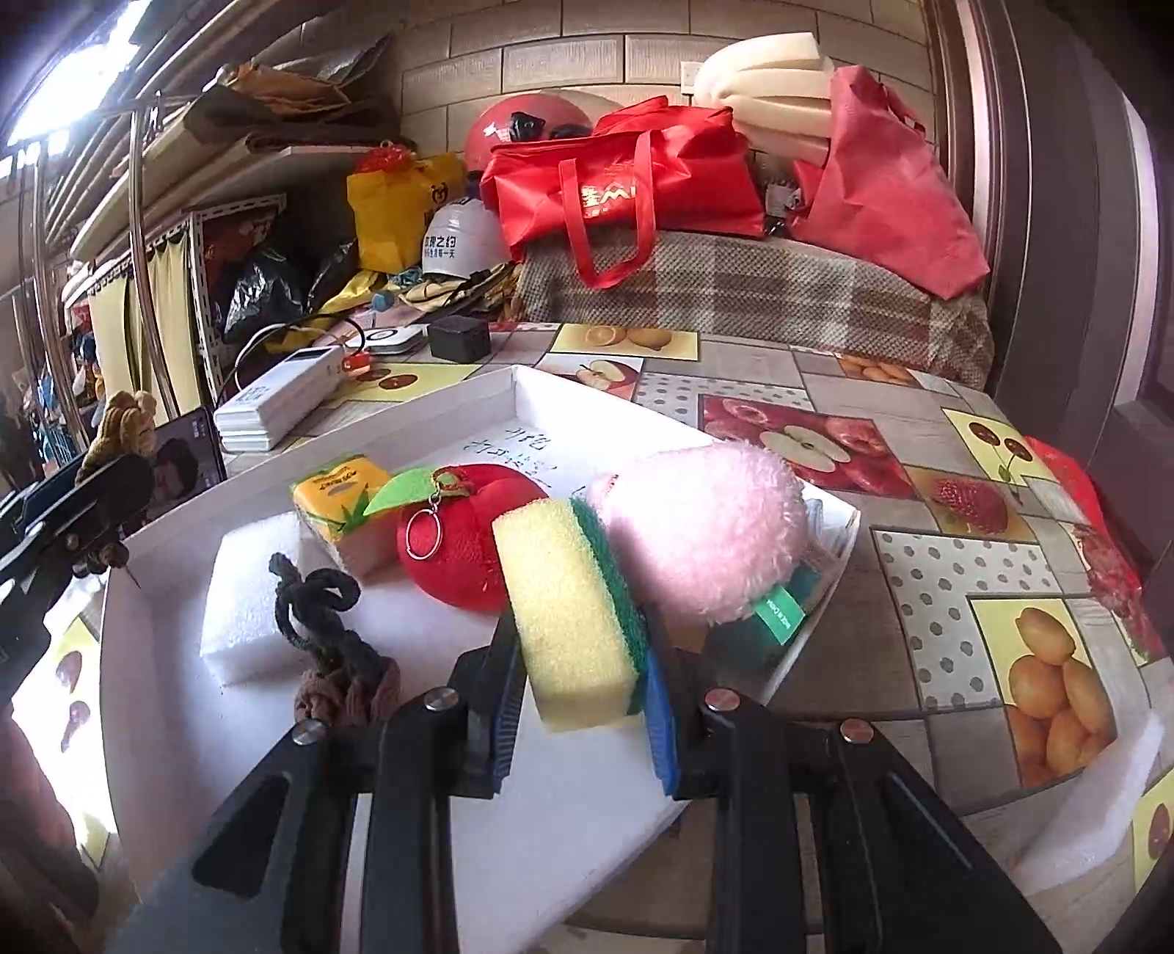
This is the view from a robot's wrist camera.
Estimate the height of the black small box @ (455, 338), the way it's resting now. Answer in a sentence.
I'd say 1.3 in.
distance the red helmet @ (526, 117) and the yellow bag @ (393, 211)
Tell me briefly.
11.9 in
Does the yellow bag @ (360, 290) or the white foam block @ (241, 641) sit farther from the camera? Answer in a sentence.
The yellow bag, it's more distant.
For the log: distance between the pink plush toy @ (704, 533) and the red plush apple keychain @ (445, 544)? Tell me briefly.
approx 3.6 in
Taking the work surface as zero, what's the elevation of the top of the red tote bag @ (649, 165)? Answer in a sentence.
It reaches 11.8 in.
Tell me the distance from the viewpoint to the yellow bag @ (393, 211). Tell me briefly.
Depth: 26.5 in.
